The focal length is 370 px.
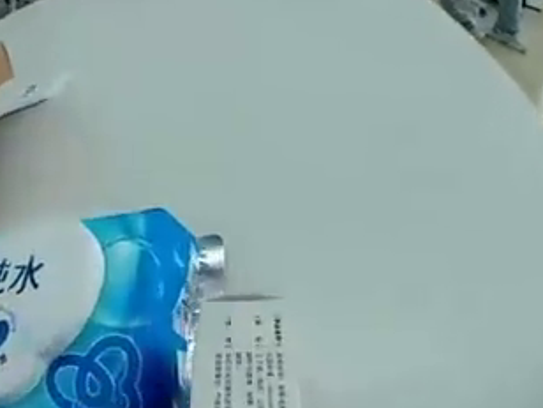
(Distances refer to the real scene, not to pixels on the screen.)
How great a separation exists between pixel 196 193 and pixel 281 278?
98mm

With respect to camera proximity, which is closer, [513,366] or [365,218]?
[513,366]

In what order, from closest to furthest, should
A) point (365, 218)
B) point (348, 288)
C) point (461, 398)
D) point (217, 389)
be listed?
point (217, 389), point (461, 398), point (348, 288), point (365, 218)

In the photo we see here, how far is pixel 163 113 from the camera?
0.36 m

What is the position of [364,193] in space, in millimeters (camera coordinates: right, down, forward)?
(67, -9, 266)

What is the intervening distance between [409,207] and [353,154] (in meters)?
0.07

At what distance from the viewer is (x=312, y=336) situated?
0.20 metres

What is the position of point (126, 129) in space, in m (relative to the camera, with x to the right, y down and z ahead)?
(-0.142, -0.079, 0.349)

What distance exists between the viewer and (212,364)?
0.321 feet

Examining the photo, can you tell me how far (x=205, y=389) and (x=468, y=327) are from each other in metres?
0.17

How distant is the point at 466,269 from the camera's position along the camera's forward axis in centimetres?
21.8

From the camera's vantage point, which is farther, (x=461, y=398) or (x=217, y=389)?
(x=461, y=398)

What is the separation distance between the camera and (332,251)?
0.765 feet

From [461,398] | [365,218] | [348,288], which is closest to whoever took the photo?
[461,398]

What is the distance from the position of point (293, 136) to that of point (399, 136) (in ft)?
0.30

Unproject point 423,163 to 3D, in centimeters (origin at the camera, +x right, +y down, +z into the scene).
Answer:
(12.4, -3.7, 28.5)

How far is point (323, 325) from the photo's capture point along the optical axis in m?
0.20

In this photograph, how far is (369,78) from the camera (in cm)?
37.9

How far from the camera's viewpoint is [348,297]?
8.29 inches

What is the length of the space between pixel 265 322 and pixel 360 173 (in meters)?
0.19

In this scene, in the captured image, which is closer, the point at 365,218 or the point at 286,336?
the point at 286,336

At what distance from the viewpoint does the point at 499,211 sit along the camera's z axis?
9.81 inches

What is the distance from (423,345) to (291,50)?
1.212 ft
